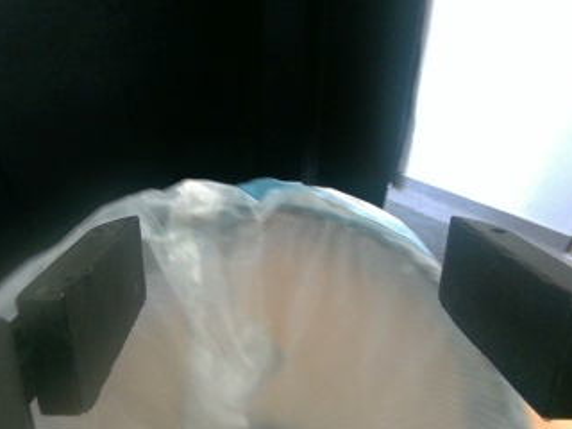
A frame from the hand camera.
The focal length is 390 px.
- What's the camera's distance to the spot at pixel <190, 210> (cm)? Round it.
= 25
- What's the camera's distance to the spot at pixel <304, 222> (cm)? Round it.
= 26
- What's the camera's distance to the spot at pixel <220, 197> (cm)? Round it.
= 26
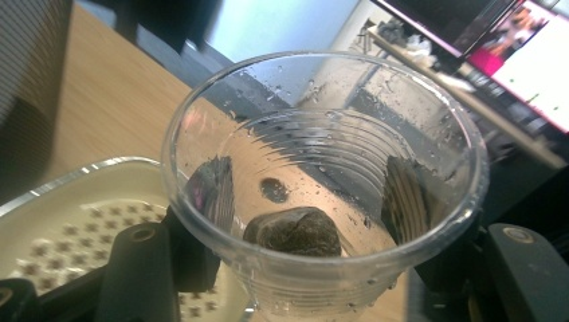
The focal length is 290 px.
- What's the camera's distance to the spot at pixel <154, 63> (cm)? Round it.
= 53
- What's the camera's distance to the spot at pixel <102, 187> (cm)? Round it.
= 20
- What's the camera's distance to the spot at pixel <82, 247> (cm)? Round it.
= 17
